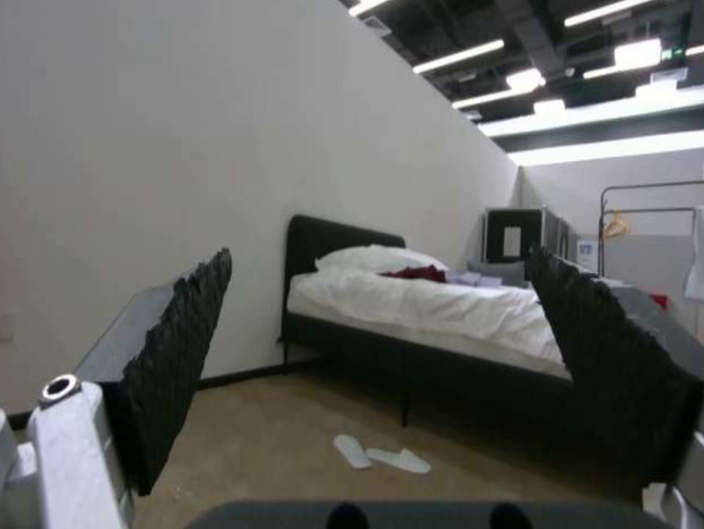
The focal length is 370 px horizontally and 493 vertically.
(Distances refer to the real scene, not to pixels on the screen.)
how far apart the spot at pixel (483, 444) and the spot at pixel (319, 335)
approx. 954 millimetres
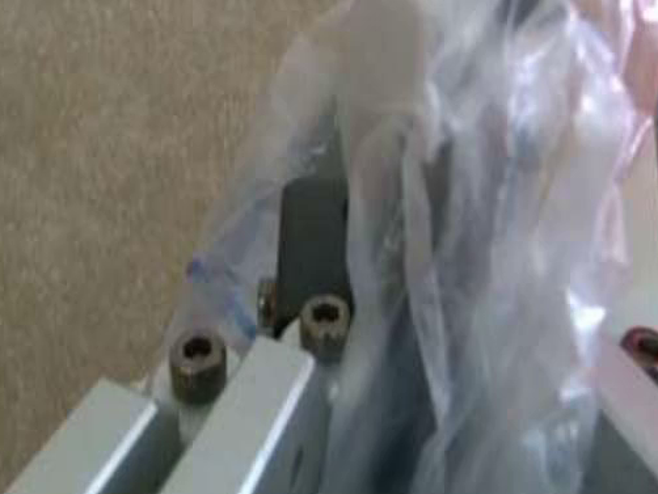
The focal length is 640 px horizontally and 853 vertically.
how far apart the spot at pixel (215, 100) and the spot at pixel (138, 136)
approx. 77 millimetres
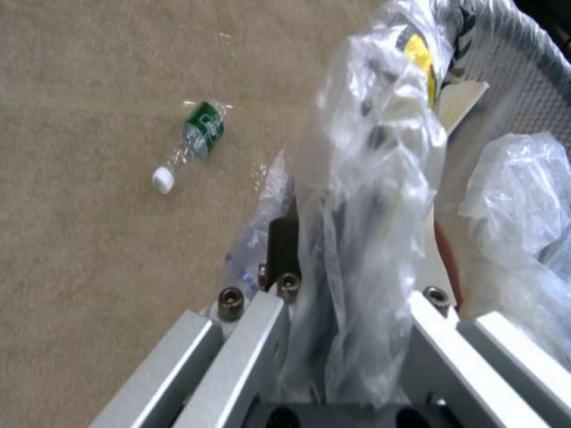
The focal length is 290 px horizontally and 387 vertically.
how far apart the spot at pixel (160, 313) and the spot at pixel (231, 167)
approx. 229 millimetres
